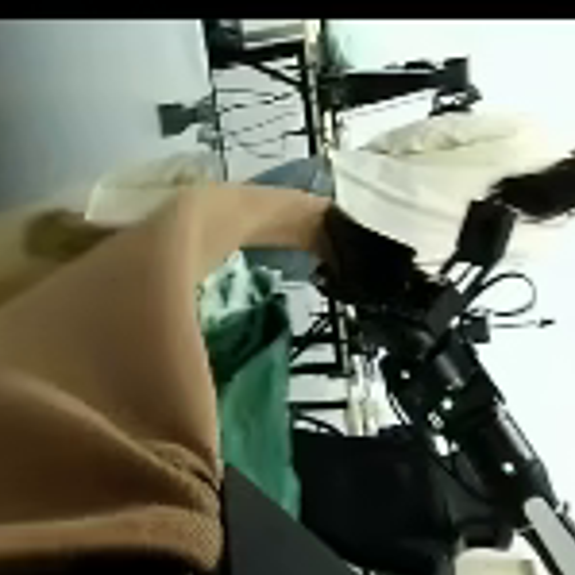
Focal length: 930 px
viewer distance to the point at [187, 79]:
102.5 centimeters
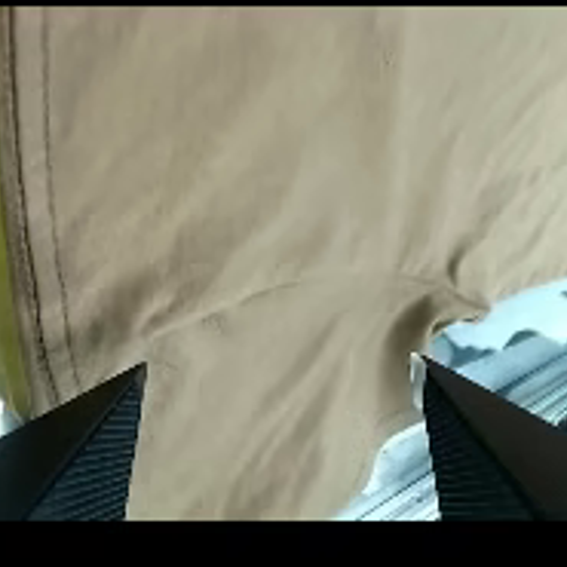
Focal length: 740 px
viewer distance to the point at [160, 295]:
20.2 centimeters
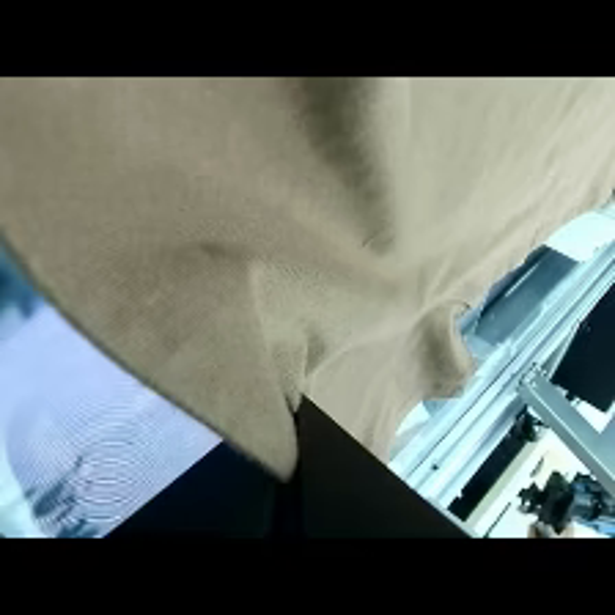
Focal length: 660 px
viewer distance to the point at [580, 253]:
59.1 centimeters
